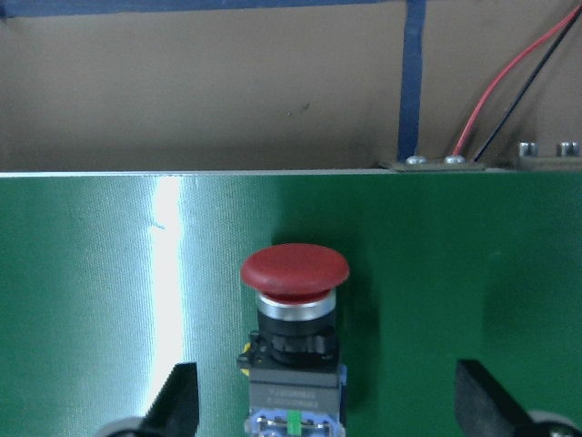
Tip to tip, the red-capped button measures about 4 centimeters.
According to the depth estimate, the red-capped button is 15 centimeters from the camera.
